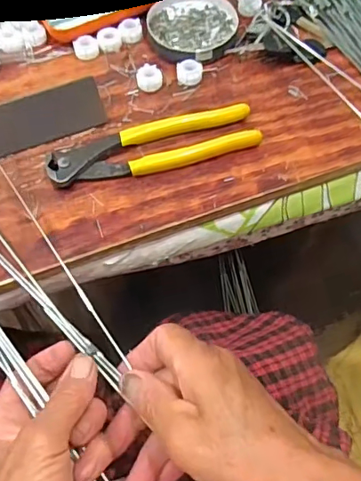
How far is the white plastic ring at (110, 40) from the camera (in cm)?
45.4
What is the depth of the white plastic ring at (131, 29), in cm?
45.7
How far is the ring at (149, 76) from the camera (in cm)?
43.0
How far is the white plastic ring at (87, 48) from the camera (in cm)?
45.1
